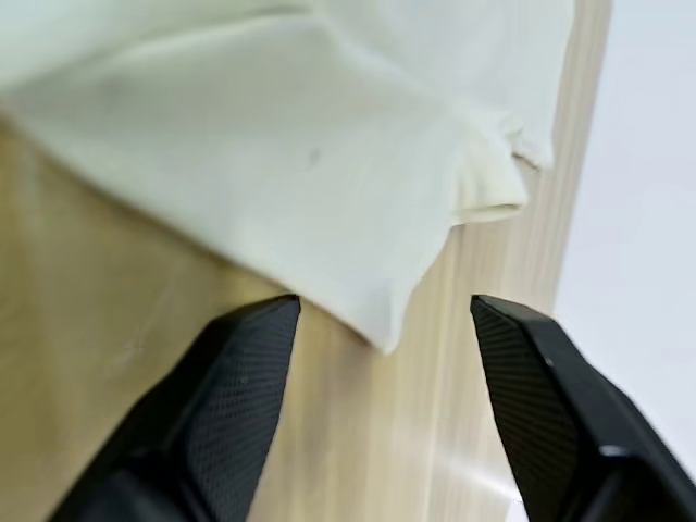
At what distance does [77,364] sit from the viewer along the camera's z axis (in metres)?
0.068

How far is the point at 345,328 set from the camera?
4.56 inches

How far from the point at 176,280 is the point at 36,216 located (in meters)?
0.027

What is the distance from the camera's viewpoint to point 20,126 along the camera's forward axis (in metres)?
0.062

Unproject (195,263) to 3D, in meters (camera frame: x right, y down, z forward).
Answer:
(-0.036, -0.004, 0.075)

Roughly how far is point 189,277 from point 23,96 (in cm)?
4.6

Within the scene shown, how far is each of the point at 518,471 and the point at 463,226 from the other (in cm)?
13.3

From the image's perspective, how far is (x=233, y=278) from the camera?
8.0cm

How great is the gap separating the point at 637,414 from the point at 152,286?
100mm

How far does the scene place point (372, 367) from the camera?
138 mm

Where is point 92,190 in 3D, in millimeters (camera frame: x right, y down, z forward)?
(-52, -18, 66)

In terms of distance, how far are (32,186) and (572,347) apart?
0.112 meters

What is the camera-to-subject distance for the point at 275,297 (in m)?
0.088

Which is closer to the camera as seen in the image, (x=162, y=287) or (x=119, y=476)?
(x=119, y=476)

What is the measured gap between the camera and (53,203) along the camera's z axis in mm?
64

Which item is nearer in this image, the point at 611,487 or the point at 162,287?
the point at 611,487

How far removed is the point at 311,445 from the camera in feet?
0.399

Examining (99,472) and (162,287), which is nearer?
(99,472)

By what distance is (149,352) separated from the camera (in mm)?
76

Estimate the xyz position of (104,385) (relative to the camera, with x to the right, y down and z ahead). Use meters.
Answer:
(-0.054, 0.023, 0.072)

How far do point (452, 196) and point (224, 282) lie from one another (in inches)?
4.63
